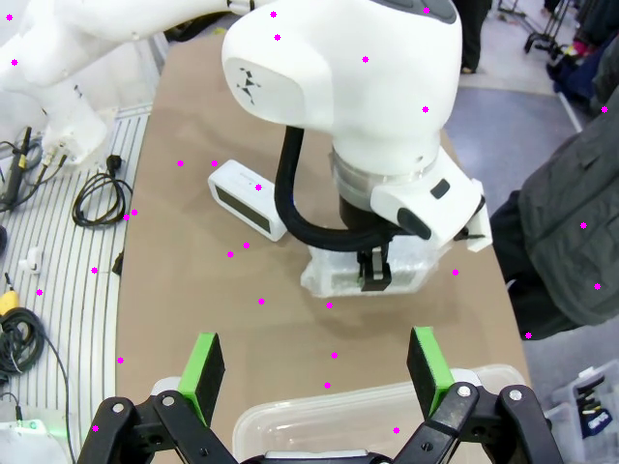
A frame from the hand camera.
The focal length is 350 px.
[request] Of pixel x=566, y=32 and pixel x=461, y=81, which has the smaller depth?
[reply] Pixel x=461, y=81.
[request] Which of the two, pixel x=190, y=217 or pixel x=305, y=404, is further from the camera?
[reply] Pixel x=190, y=217.
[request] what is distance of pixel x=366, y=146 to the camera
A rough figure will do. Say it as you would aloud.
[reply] Nine inches.
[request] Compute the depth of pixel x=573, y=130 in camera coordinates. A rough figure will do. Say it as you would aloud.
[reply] Seventy-nine inches.
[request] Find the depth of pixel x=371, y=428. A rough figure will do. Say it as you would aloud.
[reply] Sixteen inches.
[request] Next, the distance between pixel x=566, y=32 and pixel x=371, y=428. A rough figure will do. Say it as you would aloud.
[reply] One hundred seventy inches.
